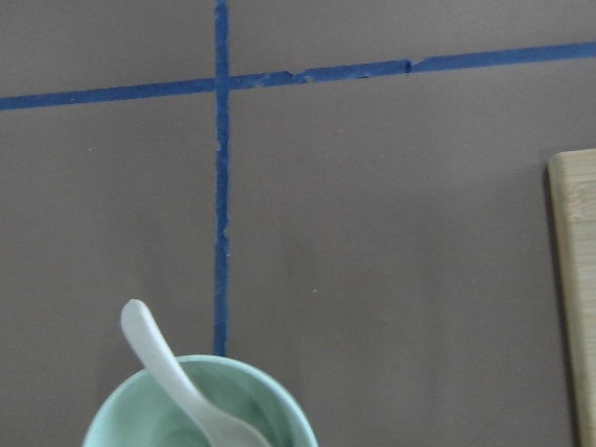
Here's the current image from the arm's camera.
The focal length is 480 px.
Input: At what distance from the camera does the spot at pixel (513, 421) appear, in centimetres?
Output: ~28.8 centimetres.
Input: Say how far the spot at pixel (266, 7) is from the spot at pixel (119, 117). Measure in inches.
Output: ~5.2 inches.
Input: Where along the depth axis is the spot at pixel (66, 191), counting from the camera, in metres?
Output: ~0.351 metres.
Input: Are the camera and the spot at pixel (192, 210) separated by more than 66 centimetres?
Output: No.
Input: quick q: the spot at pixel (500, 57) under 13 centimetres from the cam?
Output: No.
